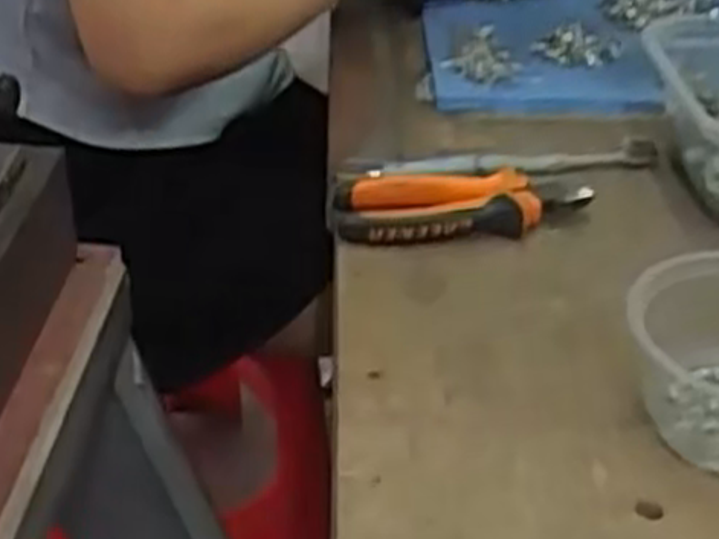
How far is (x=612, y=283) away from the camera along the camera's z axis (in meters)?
0.671

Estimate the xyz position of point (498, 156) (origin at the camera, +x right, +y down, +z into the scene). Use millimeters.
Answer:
(87, -71, 741)

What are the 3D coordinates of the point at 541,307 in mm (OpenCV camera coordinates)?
(98, 20, 643)

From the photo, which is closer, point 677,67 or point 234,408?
point 677,67

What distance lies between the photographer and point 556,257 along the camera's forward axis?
682 mm

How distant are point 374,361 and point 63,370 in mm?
177

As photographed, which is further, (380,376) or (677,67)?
(677,67)

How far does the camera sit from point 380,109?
921 mm

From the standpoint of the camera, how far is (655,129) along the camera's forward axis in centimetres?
77.8

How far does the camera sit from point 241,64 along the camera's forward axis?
2.842ft

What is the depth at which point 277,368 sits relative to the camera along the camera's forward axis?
4.476 ft

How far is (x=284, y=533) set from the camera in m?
1.279

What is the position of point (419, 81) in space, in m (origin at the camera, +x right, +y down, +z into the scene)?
(0.043, -0.135, 0.853)

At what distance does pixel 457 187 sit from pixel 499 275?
0.217ft

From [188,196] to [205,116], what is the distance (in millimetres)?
65

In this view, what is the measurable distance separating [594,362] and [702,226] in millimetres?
162

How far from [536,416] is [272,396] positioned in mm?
842

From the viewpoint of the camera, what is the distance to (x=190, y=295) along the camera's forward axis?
1.007 metres

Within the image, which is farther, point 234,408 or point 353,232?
point 234,408

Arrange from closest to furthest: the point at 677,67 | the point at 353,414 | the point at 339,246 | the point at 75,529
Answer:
the point at 353,414
the point at 339,246
the point at 677,67
the point at 75,529

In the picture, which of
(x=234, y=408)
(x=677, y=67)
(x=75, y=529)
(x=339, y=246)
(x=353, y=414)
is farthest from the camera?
(x=234, y=408)

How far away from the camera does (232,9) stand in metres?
0.824

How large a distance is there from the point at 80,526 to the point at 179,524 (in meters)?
0.079
